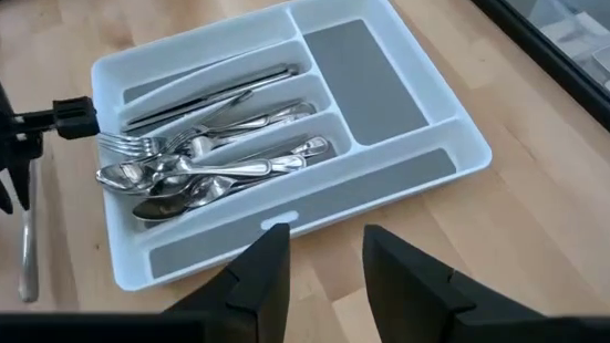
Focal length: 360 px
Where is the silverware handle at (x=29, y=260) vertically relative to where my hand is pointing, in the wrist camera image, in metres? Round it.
Down: 0.16 m.
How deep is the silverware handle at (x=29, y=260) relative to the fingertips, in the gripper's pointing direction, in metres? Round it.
0.24 m.
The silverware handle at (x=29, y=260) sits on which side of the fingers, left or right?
Left.
